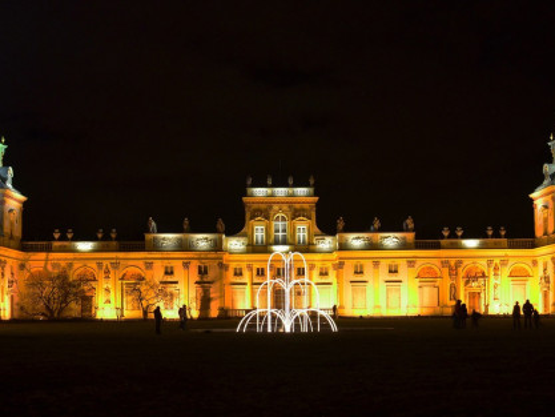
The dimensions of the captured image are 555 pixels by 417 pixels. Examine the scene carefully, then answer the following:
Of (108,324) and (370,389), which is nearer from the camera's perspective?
(370,389)

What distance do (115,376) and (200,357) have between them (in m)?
5.03

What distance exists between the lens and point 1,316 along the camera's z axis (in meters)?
76.8

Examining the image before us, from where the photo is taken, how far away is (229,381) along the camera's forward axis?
16.2m

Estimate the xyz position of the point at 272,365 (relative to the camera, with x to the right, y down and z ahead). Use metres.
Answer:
(-0.10, 2.94, 19.45)

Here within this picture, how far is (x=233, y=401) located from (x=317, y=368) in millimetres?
5325

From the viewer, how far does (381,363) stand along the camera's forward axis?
19.8m

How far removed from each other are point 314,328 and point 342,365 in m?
28.7

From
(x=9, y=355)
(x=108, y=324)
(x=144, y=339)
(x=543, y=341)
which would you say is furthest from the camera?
(x=108, y=324)

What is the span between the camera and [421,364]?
1938cm

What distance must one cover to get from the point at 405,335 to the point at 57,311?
146 ft

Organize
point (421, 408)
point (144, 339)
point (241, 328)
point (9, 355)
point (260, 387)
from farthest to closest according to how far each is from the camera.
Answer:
point (241, 328)
point (144, 339)
point (9, 355)
point (260, 387)
point (421, 408)

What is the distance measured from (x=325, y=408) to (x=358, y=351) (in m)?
11.7

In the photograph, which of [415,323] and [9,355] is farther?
[415,323]

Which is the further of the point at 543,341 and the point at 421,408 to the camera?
the point at 543,341

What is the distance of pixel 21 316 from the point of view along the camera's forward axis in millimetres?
79667

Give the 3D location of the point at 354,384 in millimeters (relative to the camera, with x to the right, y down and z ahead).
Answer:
(1154, 2626, 15499)

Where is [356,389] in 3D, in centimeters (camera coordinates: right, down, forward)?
(112, 257, 1474)

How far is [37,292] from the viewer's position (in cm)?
7659

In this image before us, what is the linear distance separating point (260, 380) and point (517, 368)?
187 inches

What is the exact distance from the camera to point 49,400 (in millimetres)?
13846

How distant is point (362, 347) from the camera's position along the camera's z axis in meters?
26.3

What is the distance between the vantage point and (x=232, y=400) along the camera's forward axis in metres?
13.7
